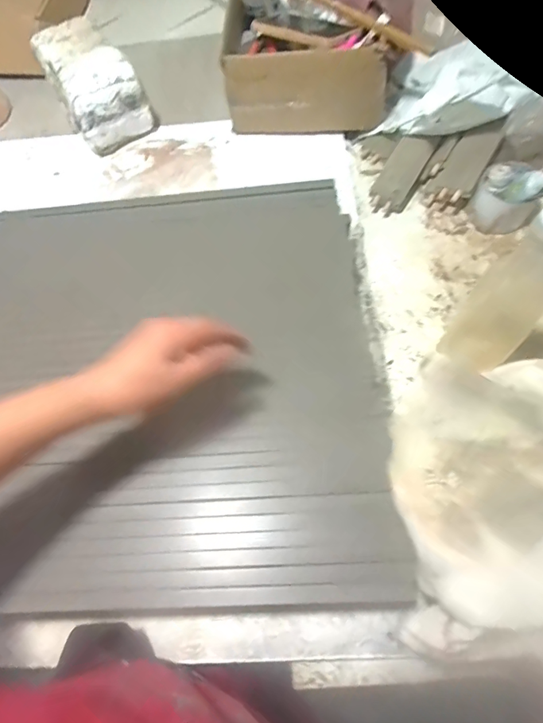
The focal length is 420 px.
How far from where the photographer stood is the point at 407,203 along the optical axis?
0.70 meters

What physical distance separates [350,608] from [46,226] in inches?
24.72

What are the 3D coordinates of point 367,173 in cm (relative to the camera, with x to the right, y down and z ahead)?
(15.9, -30.9, 73.5)

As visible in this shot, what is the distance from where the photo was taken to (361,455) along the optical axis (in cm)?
40.8

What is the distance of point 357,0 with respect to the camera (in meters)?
0.69

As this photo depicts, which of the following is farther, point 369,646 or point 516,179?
point 516,179

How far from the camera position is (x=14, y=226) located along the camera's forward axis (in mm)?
606

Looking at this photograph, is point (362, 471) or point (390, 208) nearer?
point (362, 471)

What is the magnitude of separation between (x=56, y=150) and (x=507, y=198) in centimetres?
76.0

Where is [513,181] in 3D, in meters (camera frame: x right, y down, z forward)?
(0.344, -0.253, 0.635)

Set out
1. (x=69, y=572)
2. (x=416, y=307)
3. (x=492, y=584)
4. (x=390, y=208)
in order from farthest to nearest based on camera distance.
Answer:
(x=390, y=208)
(x=416, y=307)
(x=69, y=572)
(x=492, y=584)

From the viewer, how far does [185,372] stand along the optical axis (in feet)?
1.08

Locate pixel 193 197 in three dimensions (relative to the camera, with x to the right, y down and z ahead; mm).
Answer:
(-112, -226, 601)

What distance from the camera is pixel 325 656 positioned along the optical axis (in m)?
0.38

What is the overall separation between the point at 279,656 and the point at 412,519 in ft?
0.65

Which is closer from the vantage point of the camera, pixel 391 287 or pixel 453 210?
pixel 391 287

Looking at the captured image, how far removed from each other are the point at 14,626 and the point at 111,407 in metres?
0.29

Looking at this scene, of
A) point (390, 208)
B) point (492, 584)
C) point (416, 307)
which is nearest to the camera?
point (492, 584)

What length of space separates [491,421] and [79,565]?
0.38 meters

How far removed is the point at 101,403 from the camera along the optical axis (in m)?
0.31

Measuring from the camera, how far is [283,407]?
43.3cm

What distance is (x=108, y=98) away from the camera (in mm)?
689

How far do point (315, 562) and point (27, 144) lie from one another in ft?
2.89
